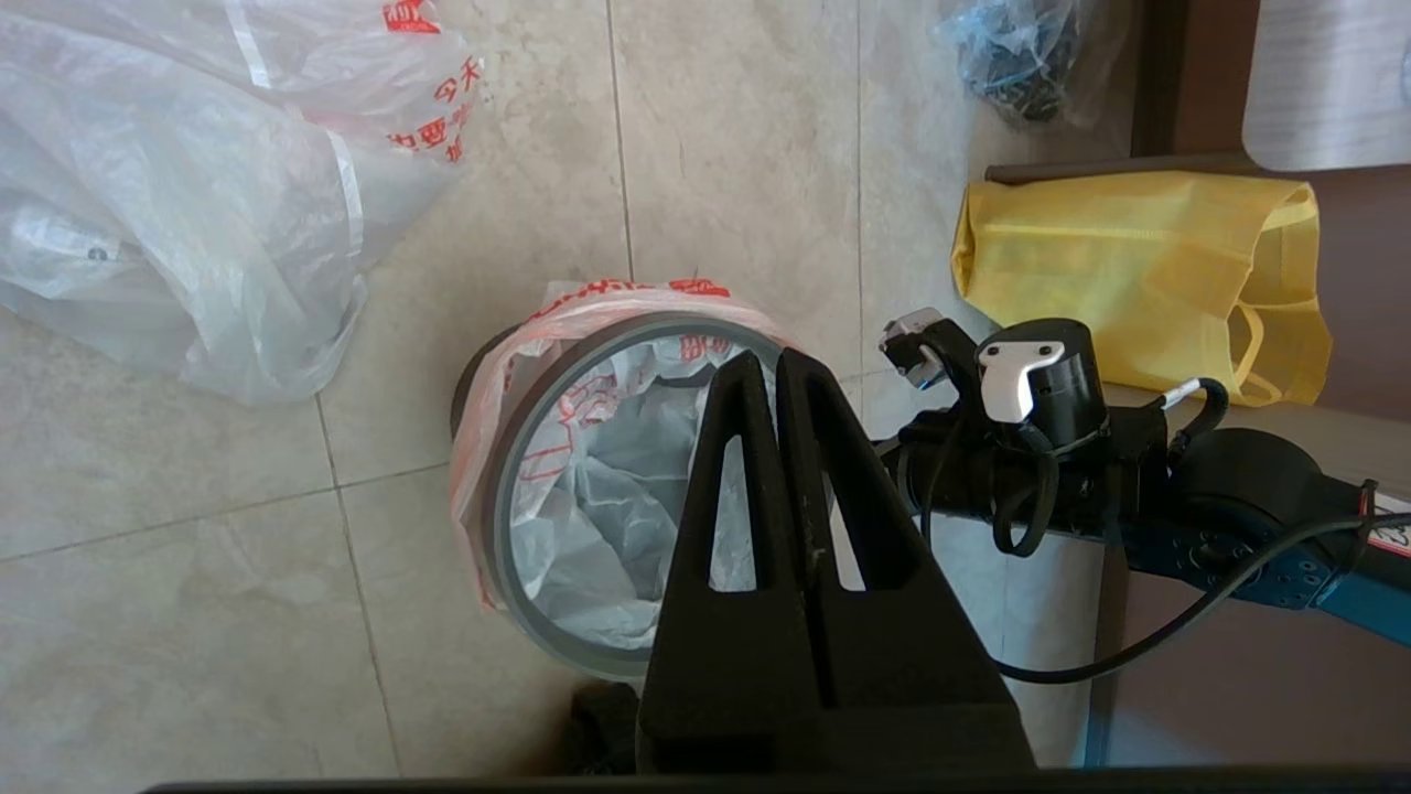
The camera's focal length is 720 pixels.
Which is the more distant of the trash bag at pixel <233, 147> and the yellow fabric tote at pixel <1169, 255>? The yellow fabric tote.
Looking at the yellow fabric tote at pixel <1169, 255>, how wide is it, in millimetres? 237 millimetres.
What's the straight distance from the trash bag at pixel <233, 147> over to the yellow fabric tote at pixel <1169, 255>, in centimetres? 82.6 centimetres.
